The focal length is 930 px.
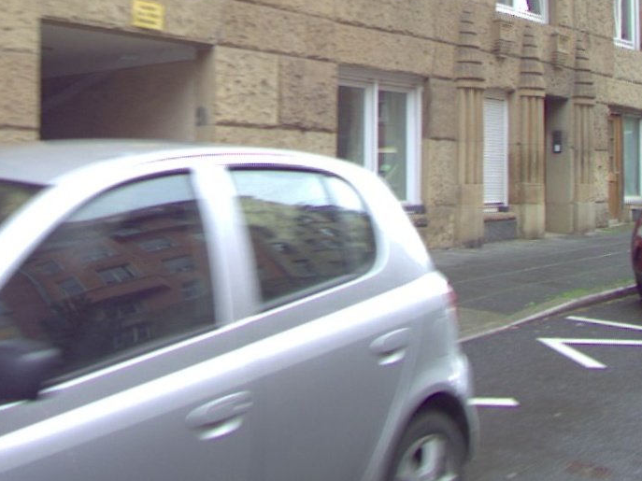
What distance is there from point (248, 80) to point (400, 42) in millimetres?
2900

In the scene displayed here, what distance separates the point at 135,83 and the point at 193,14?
1.40m

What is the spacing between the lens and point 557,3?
15.5m

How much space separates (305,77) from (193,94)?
56.5 inches

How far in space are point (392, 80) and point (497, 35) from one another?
240 cm

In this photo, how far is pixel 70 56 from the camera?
10322mm

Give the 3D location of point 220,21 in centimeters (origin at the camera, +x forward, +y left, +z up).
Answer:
(907, 98, 208)

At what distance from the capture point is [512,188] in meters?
14.6

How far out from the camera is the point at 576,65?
1592 centimetres

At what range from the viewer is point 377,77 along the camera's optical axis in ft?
38.4

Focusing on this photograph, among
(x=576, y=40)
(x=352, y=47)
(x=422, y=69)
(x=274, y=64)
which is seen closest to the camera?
(x=274, y=64)

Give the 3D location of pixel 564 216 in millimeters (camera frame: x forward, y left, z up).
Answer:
(16175, -3733, 424)

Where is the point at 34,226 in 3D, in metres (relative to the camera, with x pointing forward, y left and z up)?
(3.44, 1.09, 0.04)

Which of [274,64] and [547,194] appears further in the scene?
[547,194]

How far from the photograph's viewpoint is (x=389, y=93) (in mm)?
12863

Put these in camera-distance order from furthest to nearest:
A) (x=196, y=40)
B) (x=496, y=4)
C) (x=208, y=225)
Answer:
(x=496, y=4)
(x=196, y=40)
(x=208, y=225)

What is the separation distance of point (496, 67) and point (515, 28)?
648 millimetres

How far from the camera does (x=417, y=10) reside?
1203 centimetres

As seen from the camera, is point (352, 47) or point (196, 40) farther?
point (352, 47)

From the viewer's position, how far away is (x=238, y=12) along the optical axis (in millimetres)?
9282

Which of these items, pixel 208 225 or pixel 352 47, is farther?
pixel 352 47

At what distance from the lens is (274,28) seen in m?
9.76

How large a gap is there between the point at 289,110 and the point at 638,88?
32.7ft
